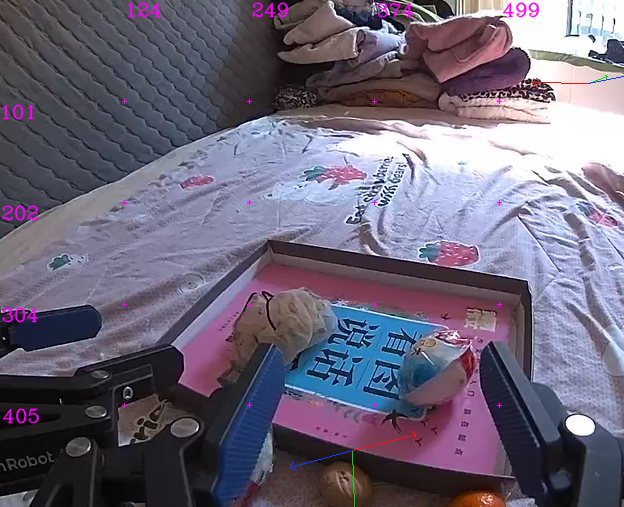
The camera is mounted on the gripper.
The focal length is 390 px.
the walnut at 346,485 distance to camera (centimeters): 20.4
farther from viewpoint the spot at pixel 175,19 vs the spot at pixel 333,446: spot at pixel 175,19
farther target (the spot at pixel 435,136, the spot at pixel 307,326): spot at pixel 435,136
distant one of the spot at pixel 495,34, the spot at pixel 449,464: spot at pixel 495,34
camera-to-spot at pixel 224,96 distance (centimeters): 116.1
